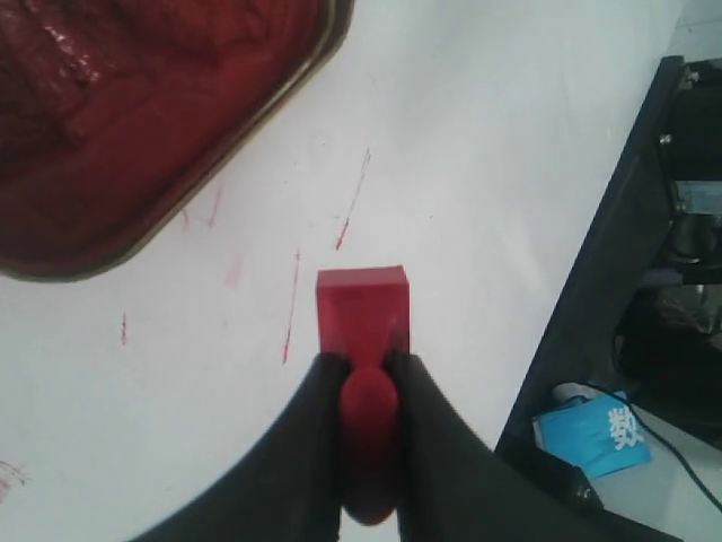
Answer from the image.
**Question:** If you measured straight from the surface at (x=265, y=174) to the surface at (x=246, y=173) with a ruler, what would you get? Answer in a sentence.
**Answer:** A straight line from the surface at (x=265, y=174) to the surface at (x=246, y=173) would be 0.007 m long.

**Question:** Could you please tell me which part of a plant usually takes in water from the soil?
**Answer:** The roots

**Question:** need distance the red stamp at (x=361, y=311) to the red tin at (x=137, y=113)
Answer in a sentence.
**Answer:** distance from the red stamp at (x=361, y=311) to the red tin at (x=137, y=113) is roughly 0.076 m

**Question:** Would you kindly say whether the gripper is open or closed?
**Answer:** Closed on an object

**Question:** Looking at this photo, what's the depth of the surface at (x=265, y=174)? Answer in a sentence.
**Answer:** From the lens, the surface at (x=265, y=174) is about 0.180 m away.

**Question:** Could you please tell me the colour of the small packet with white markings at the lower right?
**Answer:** The small packet is light blue.

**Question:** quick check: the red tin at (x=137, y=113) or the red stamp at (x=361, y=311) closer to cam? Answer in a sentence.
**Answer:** Of the two, the red tin at (x=137, y=113) and the red stamp at (x=361, y=311), the one nearest the camera is the red stamp.

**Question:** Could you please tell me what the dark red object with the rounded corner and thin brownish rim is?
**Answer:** It looks like a shallow container with a dark red inside.

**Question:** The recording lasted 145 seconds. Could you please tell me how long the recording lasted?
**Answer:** 145 seconds

